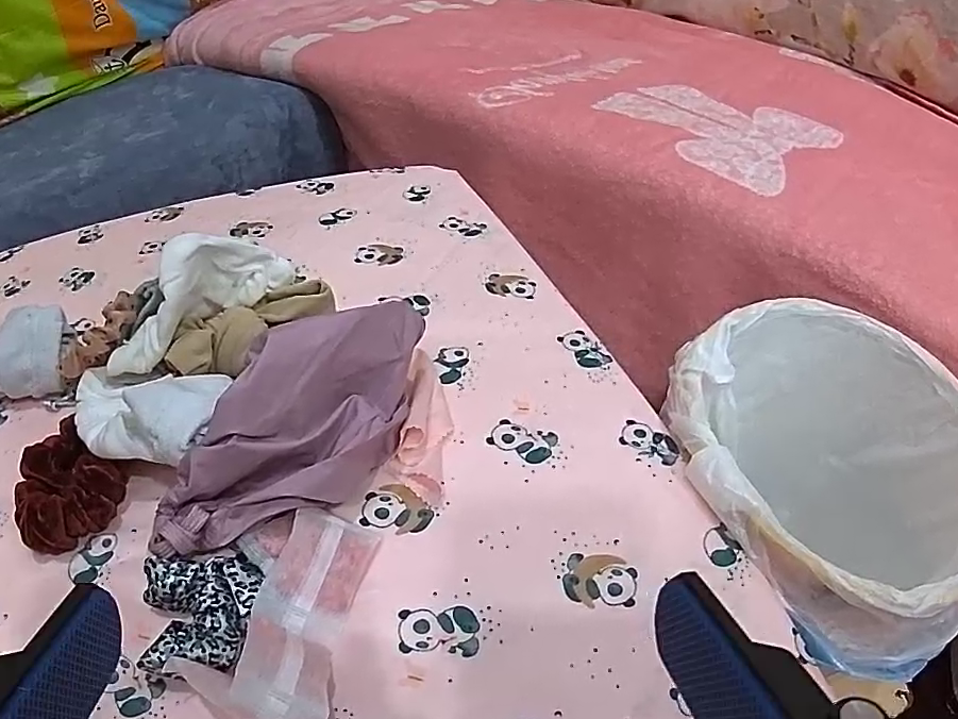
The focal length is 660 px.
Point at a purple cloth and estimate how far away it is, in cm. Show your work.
Position in the image: (312, 415)
Endpoints: (222, 546), (392, 302)
Size in the image = √((392 − 222)² + (546 − 302)²) = 297 px
Physical size ≈ 13.1 cm
Depth = focal length × physical size ÷ size in the image = 660 × 13.1 ÷ 297 = 29.1 cm
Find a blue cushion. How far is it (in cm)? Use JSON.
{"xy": [164, 137], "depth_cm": 74.7}
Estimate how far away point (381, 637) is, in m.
0.263
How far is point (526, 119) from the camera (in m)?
0.574
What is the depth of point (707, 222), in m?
0.469
